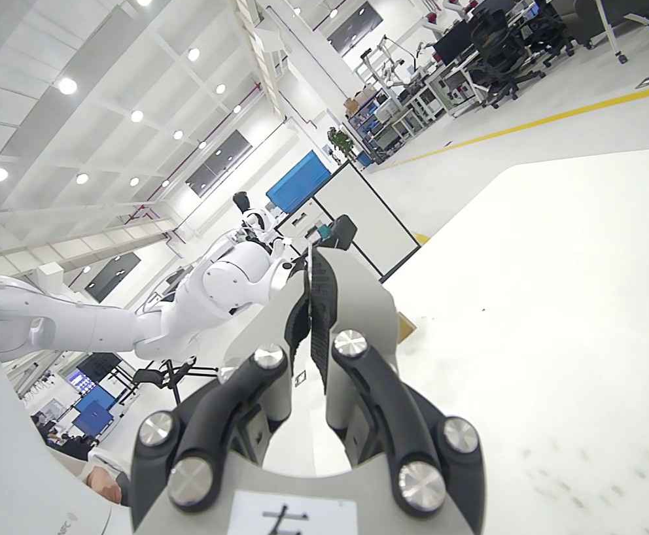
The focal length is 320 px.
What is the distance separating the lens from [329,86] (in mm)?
5078

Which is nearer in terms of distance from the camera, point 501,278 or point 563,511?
point 563,511

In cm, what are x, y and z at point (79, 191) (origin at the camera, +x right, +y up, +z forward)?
(-395.9, 124.6, 459.9)

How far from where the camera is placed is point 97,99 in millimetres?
3566

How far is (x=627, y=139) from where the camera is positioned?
1.651 metres

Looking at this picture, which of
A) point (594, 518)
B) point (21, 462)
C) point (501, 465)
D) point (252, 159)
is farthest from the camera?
point (252, 159)

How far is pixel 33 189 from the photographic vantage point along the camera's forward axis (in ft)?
12.413

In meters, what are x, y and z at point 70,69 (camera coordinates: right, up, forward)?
(-2.680, 2.121, 2.911)

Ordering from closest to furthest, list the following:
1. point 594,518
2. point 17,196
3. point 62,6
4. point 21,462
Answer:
1. point 594,518
2. point 21,462
3. point 62,6
4. point 17,196

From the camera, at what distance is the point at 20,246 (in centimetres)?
429.3

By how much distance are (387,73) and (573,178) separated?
6.595 m

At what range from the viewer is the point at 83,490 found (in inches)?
13.29

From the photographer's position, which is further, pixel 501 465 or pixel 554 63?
pixel 554 63

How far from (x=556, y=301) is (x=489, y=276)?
117 millimetres

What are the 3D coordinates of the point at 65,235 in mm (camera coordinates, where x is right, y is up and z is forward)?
(-4625, 584, 5032)

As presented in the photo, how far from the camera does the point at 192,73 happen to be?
4.620 meters

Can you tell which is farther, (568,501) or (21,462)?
(21,462)

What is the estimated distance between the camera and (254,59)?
567.0cm

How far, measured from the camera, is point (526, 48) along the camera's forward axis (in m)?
3.909

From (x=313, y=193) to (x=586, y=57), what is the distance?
10.260 ft

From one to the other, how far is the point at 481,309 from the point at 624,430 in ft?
0.686

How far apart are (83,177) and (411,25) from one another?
6467 millimetres

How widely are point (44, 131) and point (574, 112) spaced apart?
17.169 ft
